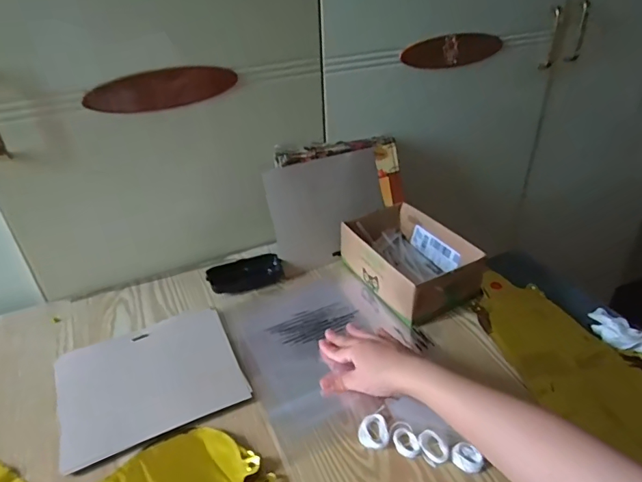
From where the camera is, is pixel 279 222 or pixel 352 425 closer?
pixel 352 425

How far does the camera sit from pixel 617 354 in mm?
535

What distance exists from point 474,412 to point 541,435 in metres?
0.058

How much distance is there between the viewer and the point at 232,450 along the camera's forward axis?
439mm

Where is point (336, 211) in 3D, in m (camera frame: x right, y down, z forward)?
(0.024, -0.047, 0.720)

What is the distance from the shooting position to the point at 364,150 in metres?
0.727

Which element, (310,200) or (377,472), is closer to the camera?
(377,472)

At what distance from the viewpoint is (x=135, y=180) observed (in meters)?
0.706

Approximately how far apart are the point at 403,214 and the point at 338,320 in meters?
0.232

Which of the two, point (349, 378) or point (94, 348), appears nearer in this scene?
point (349, 378)

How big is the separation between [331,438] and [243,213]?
421 mm

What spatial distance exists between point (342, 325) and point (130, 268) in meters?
0.358

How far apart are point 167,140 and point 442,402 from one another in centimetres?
56.5

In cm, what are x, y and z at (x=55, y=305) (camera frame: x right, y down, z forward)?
(-38.7, 9.3, 64.7)

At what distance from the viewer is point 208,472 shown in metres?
0.425

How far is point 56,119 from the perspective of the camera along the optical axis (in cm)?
55.3

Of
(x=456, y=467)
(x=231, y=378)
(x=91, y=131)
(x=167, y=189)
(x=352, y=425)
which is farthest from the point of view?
(x=167, y=189)

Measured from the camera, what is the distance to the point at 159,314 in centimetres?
63.2

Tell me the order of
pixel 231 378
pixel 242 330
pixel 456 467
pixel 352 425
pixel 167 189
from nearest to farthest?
pixel 456 467 < pixel 352 425 < pixel 231 378 < pixel 242 330 < pixel 167 189

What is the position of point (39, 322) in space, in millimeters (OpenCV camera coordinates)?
(-389, 113, 615)

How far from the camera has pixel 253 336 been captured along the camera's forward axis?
0.574 m

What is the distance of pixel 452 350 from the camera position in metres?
0.558

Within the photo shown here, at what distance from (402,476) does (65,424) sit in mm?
361
